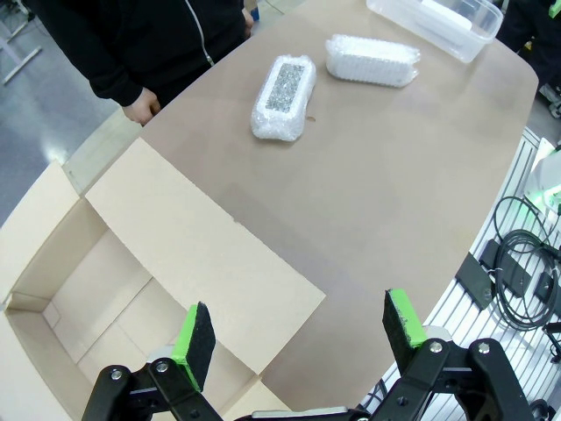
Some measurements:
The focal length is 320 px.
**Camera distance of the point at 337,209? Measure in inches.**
19.4 in

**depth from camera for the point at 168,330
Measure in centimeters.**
44.2 cm

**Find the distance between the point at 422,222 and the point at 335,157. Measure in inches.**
7.1 in

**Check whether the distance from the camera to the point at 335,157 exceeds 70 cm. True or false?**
false

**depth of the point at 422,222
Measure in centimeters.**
48.1 cm

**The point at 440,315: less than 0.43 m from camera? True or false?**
false

